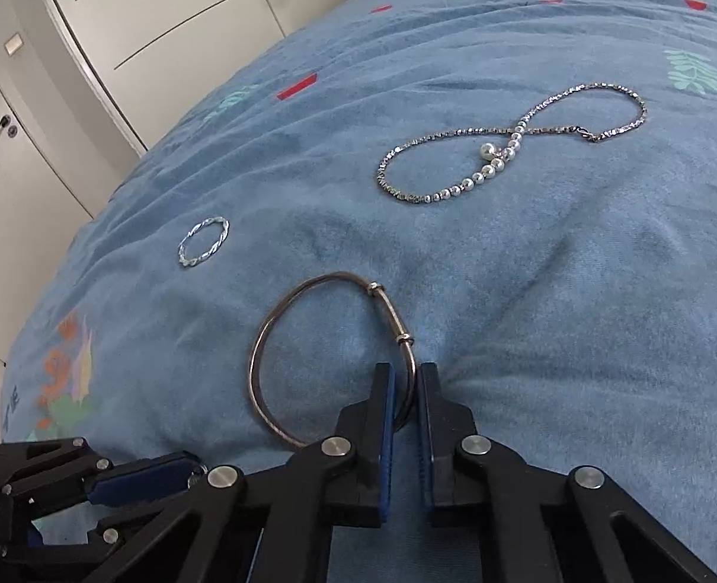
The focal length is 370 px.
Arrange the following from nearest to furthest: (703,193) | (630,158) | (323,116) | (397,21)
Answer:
(703,193)
(630,158)
(323,116)
(397,21)

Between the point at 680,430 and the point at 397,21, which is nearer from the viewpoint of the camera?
the point at 680,430

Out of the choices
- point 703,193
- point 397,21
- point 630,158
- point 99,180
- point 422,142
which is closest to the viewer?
point 703,193

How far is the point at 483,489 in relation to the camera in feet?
0.22

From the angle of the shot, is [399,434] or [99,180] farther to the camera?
[99,180]

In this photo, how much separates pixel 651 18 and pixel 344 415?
0.46 metres

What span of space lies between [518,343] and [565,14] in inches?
14.75

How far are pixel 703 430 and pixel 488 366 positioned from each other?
67 mm

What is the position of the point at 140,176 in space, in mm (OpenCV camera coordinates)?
(-335, -167, 463)

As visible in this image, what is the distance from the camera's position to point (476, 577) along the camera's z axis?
0.07 meters

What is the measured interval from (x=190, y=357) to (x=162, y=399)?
0.090 feet

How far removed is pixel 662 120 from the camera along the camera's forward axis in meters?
0.12

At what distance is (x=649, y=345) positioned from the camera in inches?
3.05

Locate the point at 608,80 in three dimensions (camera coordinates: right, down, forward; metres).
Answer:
(0.149, -0.130, 0.157)

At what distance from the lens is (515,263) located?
0.11 meters

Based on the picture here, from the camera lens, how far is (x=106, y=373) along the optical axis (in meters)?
0.19

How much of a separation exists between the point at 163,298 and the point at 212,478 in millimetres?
164

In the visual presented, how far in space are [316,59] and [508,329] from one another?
0.42m

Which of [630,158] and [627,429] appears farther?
[630,158]

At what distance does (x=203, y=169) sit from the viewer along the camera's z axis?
0.905 feet

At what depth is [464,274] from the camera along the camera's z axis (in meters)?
0.12

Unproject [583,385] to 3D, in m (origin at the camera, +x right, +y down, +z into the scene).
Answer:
(0.059, 0.026, 0.082)

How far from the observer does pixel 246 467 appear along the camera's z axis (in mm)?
119
